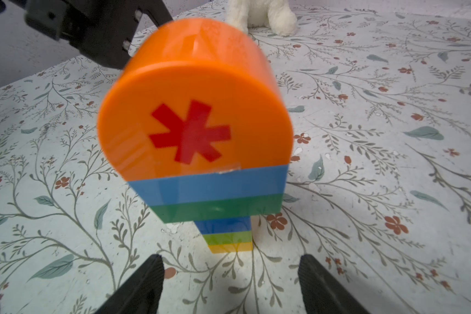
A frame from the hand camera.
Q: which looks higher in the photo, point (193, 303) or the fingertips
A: the fingertips
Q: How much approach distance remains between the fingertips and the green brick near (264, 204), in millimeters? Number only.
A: 6
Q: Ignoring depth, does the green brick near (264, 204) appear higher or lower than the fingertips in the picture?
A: higher
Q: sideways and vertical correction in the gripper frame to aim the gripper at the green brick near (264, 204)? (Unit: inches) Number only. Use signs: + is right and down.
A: (0.6, -1.3)
